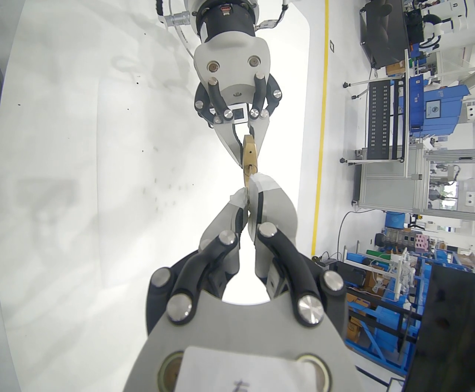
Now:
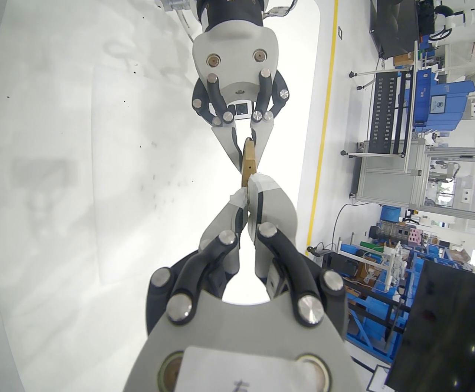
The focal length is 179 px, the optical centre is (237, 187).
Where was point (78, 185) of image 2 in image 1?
[84, 190]
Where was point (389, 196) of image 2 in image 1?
[392, 201]
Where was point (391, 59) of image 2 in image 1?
[383, 69]
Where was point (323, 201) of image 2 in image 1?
[326, 210]
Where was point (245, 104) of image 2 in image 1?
[241, 110]
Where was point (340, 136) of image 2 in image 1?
[338, 144]
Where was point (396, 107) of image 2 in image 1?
[391, 114]
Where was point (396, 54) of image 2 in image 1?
[388, 63]
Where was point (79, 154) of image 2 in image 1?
[85, 160]
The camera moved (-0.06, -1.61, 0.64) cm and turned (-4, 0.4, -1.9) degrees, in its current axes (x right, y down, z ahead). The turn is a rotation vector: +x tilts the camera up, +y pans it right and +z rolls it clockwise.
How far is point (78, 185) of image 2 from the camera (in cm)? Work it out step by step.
Same point in image 1: (84, 190)
Lens distortion: too large to triangulate
Depth ≈ 21.9 cm
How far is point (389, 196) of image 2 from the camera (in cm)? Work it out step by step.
Same point in image 1: (392, 201)
Lens distortion: too large to triangulate
Depth ≈ 239.5 cm
